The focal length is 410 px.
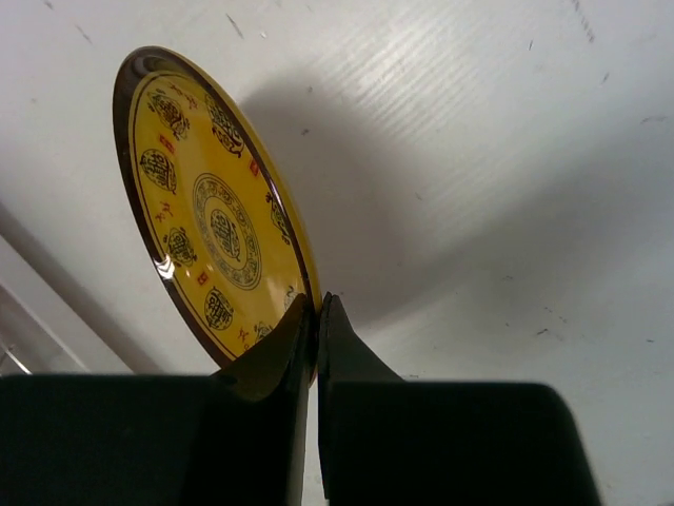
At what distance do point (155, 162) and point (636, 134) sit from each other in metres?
0.224

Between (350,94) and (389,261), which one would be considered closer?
(350,94)

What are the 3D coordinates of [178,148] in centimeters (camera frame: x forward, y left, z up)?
(18.1, 7.0, 4.9)

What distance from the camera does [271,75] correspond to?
22.8 cm

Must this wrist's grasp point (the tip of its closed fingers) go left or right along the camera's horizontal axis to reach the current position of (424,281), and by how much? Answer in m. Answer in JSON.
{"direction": "right", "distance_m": 0.057}

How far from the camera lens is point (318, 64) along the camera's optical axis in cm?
21.9

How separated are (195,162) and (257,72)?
8.2 centimetres

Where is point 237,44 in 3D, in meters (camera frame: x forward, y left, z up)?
(0.228, 0.056, 0.119)

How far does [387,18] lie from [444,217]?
0.344 ft

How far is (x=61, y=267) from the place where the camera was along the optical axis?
314mm

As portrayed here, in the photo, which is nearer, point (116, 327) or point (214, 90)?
point (214, 90)

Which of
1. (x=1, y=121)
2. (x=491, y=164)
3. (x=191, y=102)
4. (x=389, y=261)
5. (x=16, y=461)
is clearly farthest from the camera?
(x=1, y=121)

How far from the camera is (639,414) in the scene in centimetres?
22.7

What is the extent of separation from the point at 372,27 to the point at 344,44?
0.052ft

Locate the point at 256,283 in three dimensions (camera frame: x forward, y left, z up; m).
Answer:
(0.185, 0.036, -0.011)

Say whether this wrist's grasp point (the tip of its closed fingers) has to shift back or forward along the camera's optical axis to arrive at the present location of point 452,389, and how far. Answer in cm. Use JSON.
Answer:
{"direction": "back", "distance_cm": 11.6}

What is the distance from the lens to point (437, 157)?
216 millimetres

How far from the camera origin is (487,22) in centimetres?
19.3

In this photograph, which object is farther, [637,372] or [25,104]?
[25,104]

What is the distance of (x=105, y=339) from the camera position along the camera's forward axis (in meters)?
0.324

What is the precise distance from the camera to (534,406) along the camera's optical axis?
0.033m

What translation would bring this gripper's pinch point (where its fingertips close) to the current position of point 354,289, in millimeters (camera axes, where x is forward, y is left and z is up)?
(102, -17, -2)

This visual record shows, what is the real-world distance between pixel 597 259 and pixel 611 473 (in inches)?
5.28

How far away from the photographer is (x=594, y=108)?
191 mm

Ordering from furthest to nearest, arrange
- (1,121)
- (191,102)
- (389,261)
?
1. (1,121)
2. (389,261)
3. (191,102)

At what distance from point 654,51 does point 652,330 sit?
134mm

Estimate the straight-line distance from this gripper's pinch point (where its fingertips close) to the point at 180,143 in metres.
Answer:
0.095
